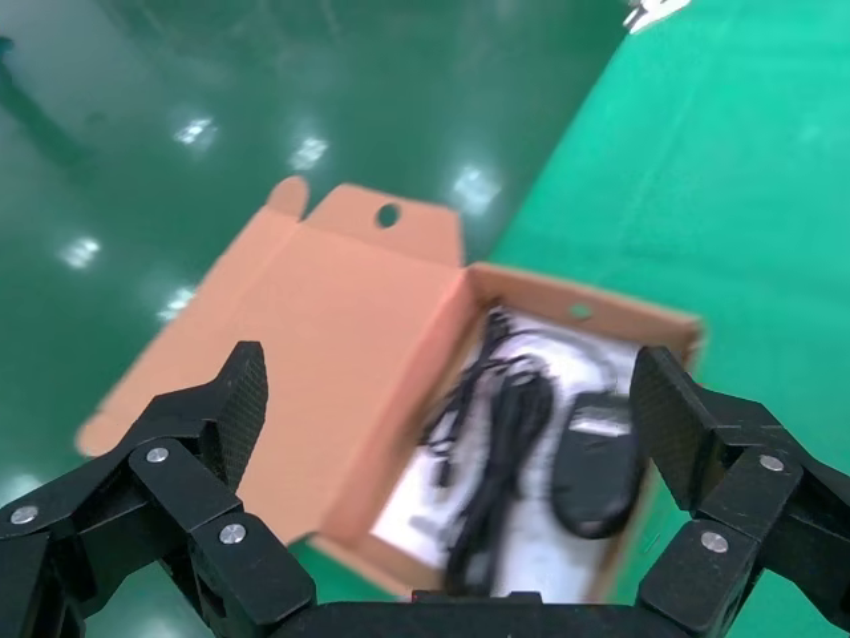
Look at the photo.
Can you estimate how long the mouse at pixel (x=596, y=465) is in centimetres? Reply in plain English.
I'd guess 9.2 centimeters.
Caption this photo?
A robot gripper hovers over an open cardboard box holding black cables and a dark device.
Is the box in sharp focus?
No, it's blurry.
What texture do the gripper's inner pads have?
The black pads have a fine, bumpy grid-like texture.
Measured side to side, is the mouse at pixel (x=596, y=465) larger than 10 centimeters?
Nope
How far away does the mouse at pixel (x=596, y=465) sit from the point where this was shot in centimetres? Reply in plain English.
Somewhere near 35.0 centimeters.
